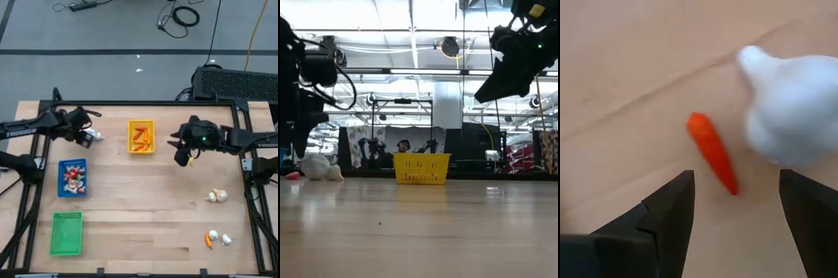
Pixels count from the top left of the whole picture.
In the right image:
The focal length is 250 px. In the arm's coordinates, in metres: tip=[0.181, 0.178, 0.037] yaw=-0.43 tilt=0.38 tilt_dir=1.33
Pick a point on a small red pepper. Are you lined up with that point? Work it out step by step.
Small red pepper: pixel (712, 151)
Spot straight below the gripper: (735, 174)
Gap right in the image ≈ -0.013 m
Gap up in the image ≈ 0.014 m
Image right, in the arm's axes = (cos(yaw), sin(yaw)) = (cos(-0.43), sin(-0.43)) = (0.909, -0.417)
Image up, in the arm's axes = (-sin(yaw), cos(yaw)) = (0.417, 0.909)
Move = gap right * image right + gap up * image up = -0.013 * (0.909, -0.417) + 0.014 * (0.417, 0.909) = (-0.006, 0.018) m
Goal = tip + move = (0.181, 0.178) + (-0.006, 0.018) = (0.175, 0.196) m
Length of the move = sqrt((-0.006)^2 + 0.018^2) = 0.019 m
Lined up (within 0.02 m)? 0.019 < 0.02, so yes
